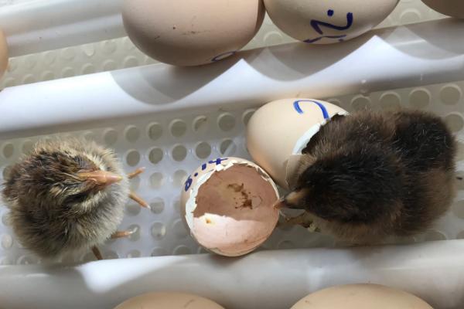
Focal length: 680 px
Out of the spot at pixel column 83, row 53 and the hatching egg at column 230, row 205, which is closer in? hatching egg at column 230, row 205
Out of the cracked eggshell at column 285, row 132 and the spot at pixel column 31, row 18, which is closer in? cracked eggshell at column 285, row 132
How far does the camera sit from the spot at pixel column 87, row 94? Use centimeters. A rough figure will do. 30
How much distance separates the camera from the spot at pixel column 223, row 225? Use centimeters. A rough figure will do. 28
